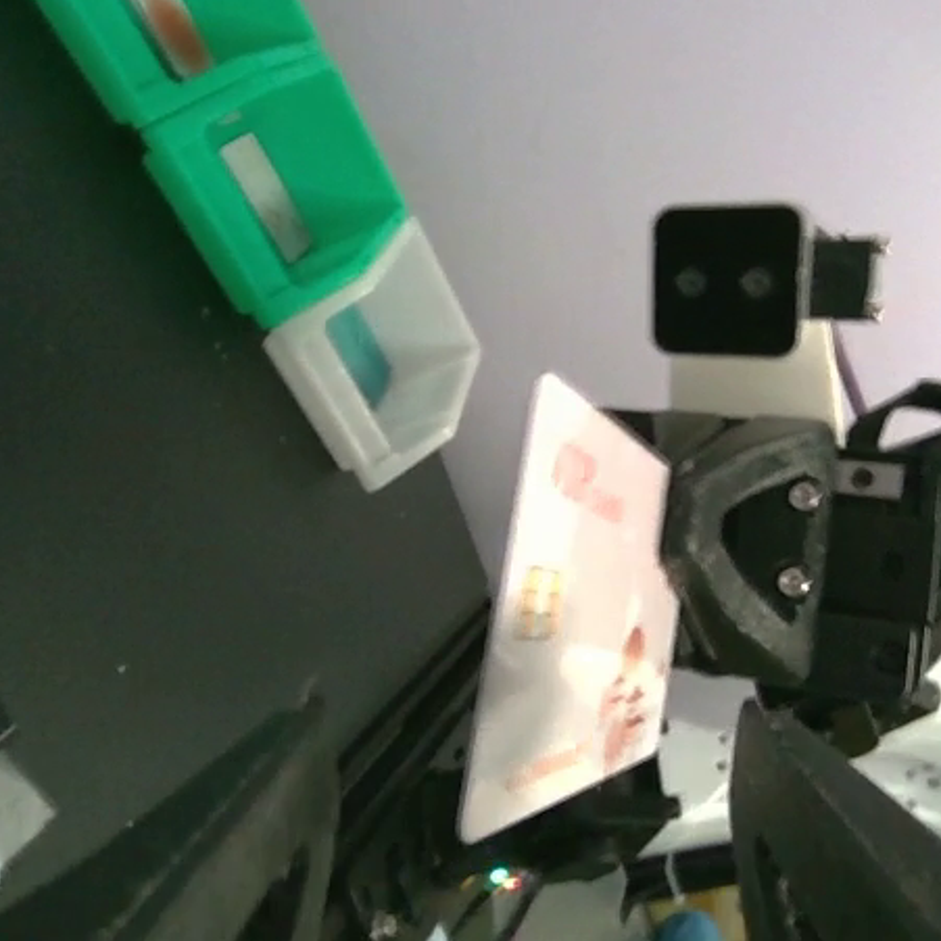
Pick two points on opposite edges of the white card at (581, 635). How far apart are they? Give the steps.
Actual span ≈ 5.3 cm
Endpoints: (554, 804), (617, 425)
Span in the image = √((617 − 554)² + (804 − 425)²) = 384 px
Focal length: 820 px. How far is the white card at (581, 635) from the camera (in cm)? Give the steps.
Depth = focal length × actual span ÷ span in the image = 820 × 5.3 ÷ 384 = 11.3 cm
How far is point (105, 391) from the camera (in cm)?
37.3
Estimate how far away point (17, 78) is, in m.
0.386
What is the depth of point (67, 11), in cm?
39.3
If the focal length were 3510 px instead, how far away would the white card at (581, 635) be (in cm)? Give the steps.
Depth = focal length × actual span ÷ span in the image = 3510 × 5.3 ÷ 384 = 48.4 cm
